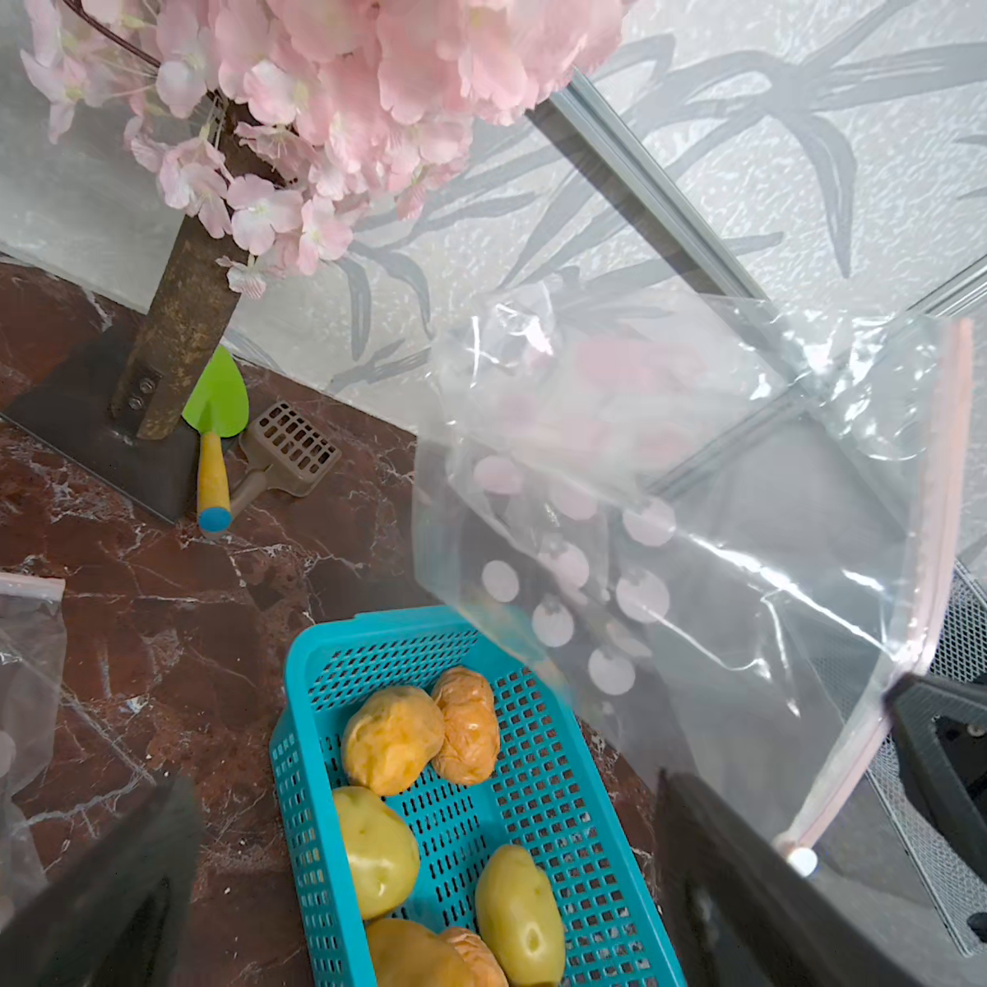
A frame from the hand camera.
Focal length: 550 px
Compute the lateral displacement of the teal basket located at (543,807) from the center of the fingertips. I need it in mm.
Right: 99 millimeters

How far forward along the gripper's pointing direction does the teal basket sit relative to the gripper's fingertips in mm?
245 millimeters

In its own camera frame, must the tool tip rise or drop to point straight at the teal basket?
Down

